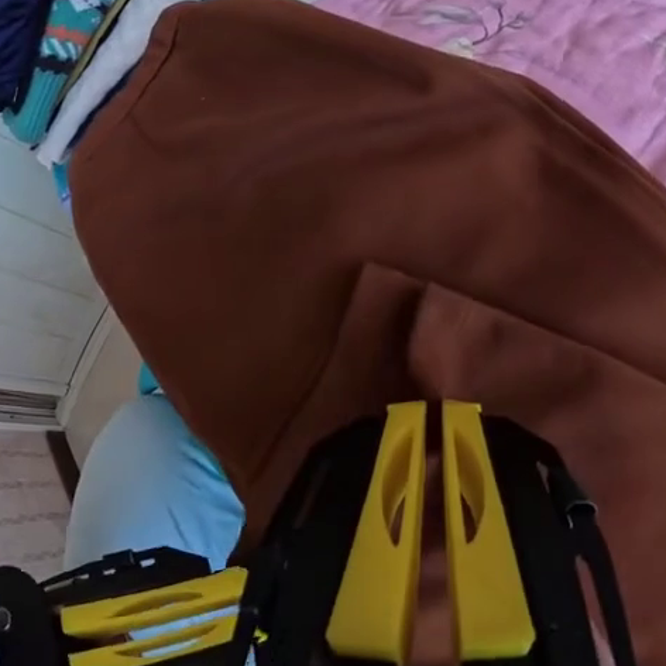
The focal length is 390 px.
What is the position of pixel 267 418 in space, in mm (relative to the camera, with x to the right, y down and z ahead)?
(-43, 52, 249)

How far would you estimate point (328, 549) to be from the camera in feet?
0.231

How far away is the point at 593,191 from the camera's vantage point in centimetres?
18.9

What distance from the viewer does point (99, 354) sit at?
1.566m

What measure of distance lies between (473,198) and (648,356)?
0.440ft

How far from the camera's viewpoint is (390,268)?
0.229 m

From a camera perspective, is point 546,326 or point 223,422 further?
point 223,422

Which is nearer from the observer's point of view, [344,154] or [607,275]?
[607,275]

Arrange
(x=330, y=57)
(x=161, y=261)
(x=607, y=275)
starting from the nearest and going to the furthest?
1. (x=607, y=275)
2. (x=330, y=57)
3. (x=161, y=261)

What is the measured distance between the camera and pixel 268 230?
0.865 ft

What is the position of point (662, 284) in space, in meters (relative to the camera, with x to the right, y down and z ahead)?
(0.174, -0.035, 0.165)

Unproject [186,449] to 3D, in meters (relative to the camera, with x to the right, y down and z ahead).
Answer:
(-0.151, 0.110, 0.381)

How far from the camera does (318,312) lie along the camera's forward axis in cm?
24.5

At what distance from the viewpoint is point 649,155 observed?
0.663 ft

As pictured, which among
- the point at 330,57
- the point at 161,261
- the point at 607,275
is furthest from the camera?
the point at 161,261

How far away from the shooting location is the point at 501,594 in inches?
2.12

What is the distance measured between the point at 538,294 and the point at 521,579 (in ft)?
0.572

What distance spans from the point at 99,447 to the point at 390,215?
38.0 centimetres

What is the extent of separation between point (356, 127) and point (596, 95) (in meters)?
0.180

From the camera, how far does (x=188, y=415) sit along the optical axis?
278mm

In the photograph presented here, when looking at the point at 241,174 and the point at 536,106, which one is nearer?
the point at 536,106

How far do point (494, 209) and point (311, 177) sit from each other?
11.7cm
